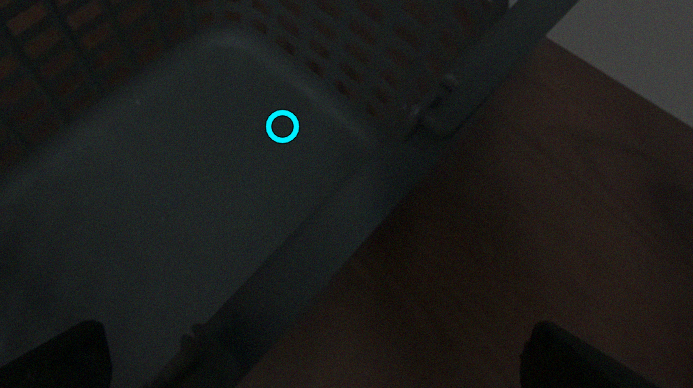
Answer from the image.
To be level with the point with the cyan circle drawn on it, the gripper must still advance 350 millimetres.
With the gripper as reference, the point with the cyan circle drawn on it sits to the left.
